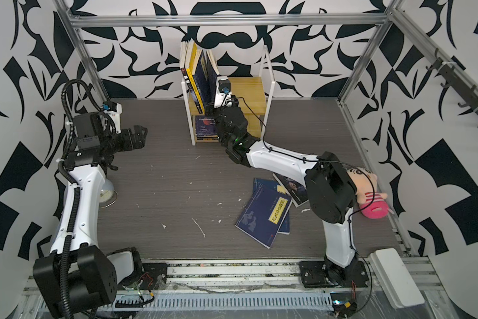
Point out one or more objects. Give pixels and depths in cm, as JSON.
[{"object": "black book standing on shelf", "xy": [185, 76], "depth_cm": 77.4}]
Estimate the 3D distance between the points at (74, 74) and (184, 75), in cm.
56.2
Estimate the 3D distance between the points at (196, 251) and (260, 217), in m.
0.238
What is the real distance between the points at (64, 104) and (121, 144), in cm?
18.7
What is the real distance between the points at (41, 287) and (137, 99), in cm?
99.7
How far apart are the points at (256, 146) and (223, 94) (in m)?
0.169
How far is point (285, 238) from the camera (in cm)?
83.8
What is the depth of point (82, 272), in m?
0.391
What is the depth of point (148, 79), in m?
1.186
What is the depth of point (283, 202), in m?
0.869
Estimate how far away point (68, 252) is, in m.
0.391
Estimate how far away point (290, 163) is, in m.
0.572
